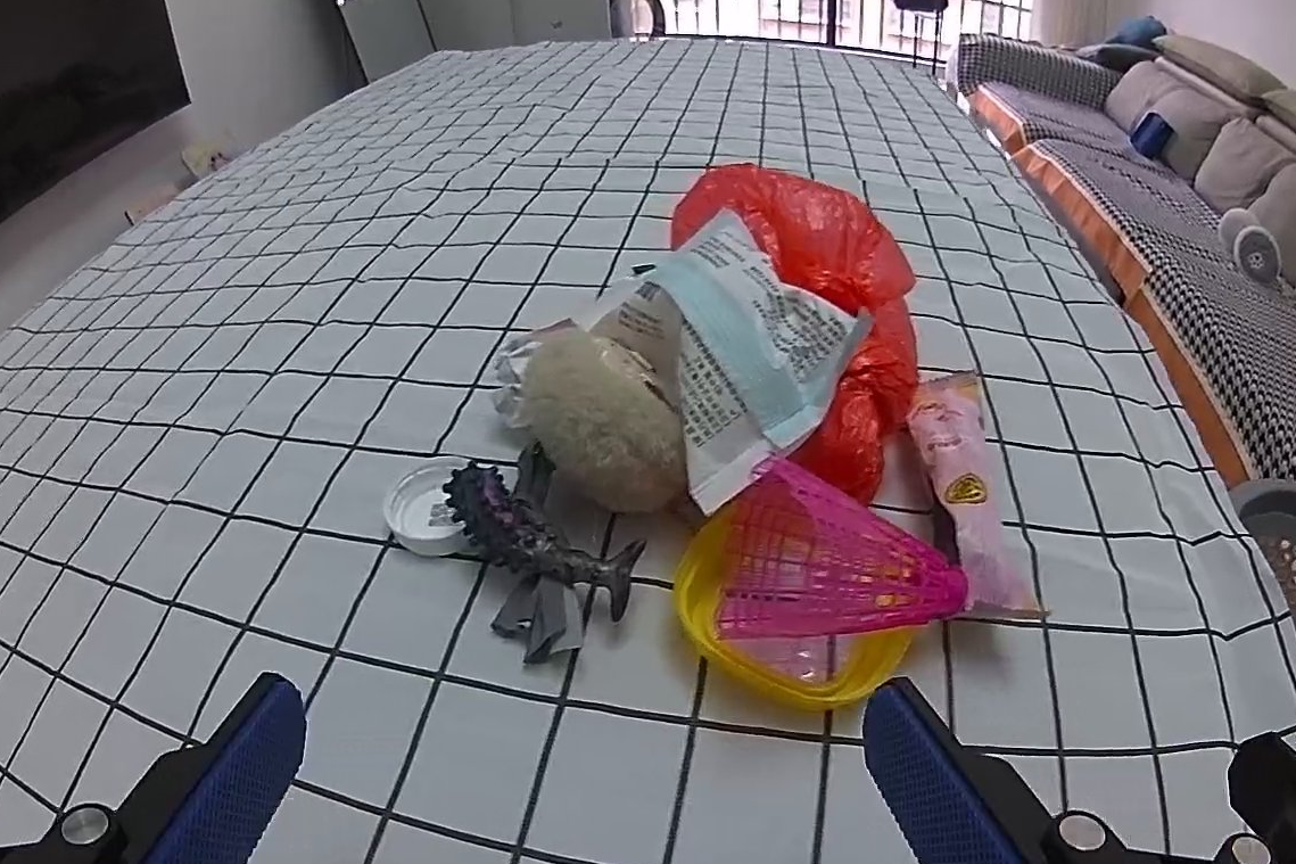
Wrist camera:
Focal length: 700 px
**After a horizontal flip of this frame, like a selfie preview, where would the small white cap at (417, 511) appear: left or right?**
right

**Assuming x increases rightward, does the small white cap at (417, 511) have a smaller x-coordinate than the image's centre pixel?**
yes

